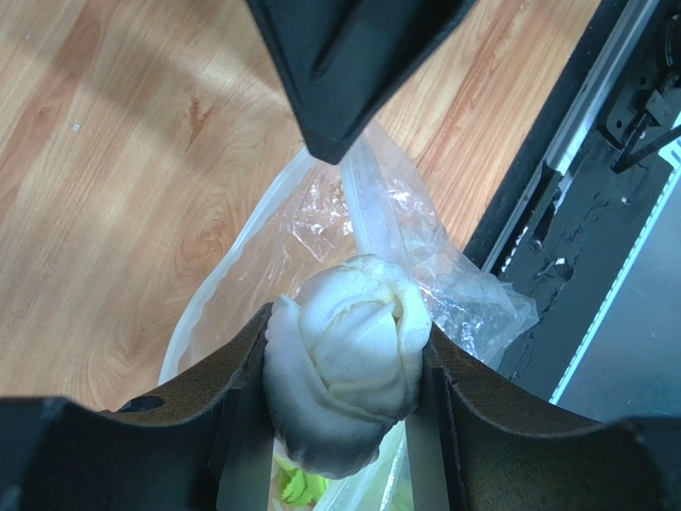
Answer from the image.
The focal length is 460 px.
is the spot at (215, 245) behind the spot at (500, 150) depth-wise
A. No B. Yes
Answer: A
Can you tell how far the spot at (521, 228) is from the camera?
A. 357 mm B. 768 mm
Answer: A
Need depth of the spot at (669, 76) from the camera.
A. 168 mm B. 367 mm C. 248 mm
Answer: B
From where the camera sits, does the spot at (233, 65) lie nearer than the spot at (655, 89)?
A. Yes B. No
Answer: A
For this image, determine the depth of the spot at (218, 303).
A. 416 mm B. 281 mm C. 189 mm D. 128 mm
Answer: B
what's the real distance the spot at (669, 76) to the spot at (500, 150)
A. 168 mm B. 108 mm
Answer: A
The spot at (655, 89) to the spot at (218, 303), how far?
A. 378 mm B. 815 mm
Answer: A
